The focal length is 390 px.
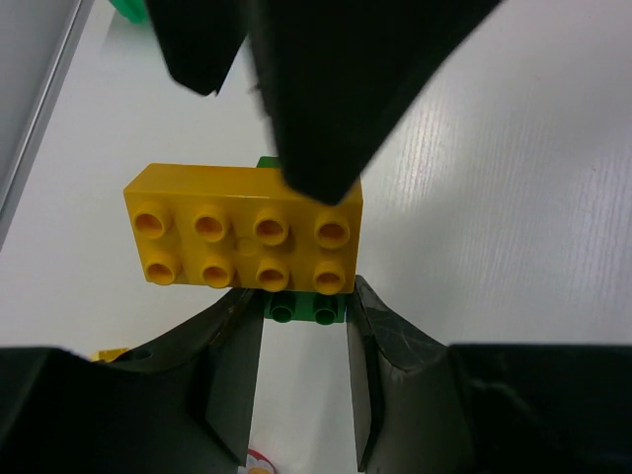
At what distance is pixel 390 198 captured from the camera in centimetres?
34.5

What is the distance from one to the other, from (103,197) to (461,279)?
0.372m

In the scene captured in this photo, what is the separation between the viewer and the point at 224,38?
10.6cm

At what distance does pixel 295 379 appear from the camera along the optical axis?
33.3 cm

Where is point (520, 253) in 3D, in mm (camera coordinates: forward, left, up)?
(313, -165, -9)

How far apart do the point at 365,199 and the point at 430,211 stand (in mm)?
57

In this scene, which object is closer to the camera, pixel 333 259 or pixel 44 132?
pixel 333 259

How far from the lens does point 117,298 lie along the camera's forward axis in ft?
1.268

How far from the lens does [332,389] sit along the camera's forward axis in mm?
325

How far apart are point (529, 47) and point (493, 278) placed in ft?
0.698

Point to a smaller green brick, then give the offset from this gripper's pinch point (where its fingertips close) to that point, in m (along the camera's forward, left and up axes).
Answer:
[304,308], offset (-0.016, -0.001, -0.007)

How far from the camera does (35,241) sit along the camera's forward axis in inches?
16.61

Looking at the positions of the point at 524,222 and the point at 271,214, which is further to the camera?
the point at 524,222

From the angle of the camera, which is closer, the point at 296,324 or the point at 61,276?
the point at 296,324

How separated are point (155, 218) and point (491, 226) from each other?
289mm

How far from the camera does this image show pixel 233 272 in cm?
11.0

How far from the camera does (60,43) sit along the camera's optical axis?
0.490m

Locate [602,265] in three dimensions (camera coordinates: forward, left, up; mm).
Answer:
(298, -223, -18)
